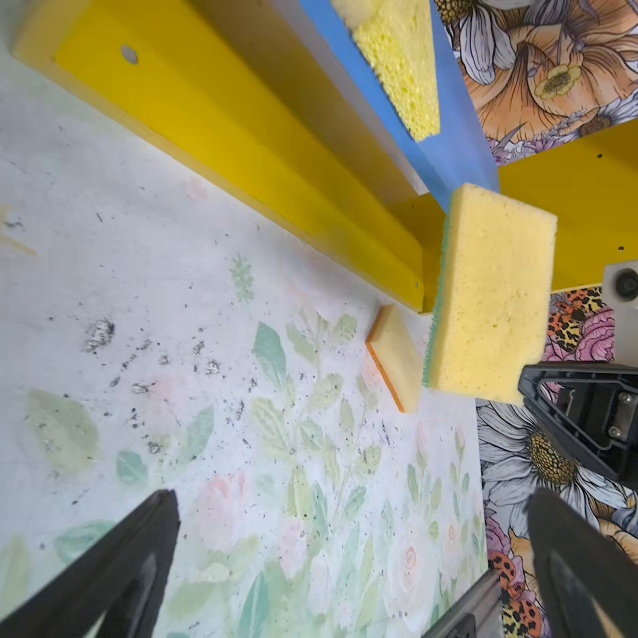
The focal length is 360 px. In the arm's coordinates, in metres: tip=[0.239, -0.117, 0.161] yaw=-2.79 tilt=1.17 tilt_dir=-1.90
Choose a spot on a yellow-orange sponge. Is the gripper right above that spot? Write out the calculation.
Yellow-orange sponge: at (395, 359)
Where the gripper would land: (85, 483)
Offset right in the picture ~ 0.302 m
Offset up in the picture ~ 0.106 m
Picture right, in the arm's axes = (cos(yaw), sin(yaw)) = (cos(-2.79), sin(-2.79)) = (-0.939, -0.344)
Picture up, in the arm's axes = (-sin(yaw), cos(yaw)) = (0.344, -0.939)
Move = offset right * picture right + offset up * picture up = 0.302 * (-0.939, -0.344) + 0.106 * (0.344, -0.939) = (-0.247, -0.203) m
Goal = tip + move = (0.239, -0.117) + (-0.247, -0.203) = (-0.008, -0.320) m
Distance to move = sqrt((-0.247)**2 + (-0.203)**2) = 0.320 m
Lined up (within 0.02 m)? 0.320 >= 0.02, so no
